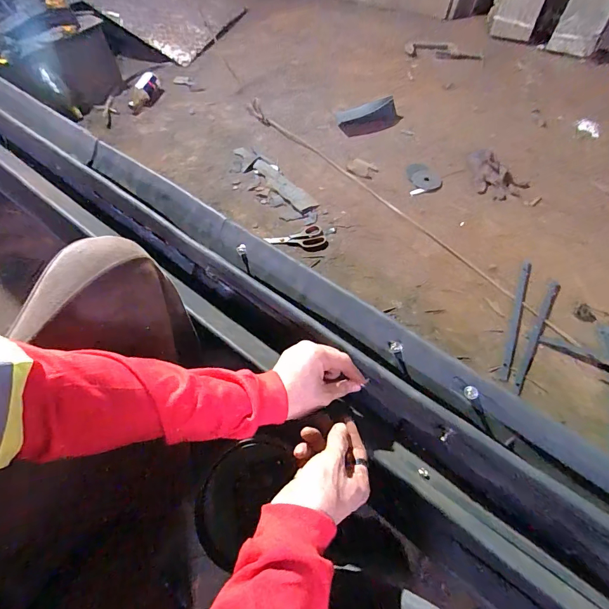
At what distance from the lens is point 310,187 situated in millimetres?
1073

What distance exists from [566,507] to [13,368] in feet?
1.728

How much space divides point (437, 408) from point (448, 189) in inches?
32.64

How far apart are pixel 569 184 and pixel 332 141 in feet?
2.328

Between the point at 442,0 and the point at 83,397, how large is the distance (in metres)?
1.988

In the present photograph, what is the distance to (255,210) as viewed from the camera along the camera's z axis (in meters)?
1.059

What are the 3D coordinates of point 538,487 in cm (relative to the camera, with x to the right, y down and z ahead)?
(25.2, 19.7, 39.2)

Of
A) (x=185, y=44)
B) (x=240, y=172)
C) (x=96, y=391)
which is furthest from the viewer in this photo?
(x=185, y=44)

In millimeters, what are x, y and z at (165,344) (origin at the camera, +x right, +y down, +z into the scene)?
(-157, 45, 410)

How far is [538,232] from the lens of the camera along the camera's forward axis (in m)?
0.958

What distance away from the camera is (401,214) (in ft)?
3.390

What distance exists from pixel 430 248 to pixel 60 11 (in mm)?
1537

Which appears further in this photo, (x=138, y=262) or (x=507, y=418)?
(x=507, y=418)

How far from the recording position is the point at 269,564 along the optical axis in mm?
275

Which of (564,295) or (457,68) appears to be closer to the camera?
(564,295)

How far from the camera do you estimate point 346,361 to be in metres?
0.420

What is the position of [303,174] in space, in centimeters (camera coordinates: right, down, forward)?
(-0.3, -39.4, 110.1)

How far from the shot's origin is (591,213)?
0.977 m

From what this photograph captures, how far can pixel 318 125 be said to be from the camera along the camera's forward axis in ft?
4.306

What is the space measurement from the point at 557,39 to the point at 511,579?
1.746 meters

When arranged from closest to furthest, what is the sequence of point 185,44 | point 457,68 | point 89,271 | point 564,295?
point 89,271
point 564,295
point 457,68
point 185,44

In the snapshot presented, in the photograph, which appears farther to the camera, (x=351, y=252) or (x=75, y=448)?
(x=351, y=252)

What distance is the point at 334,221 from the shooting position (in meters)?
1.027
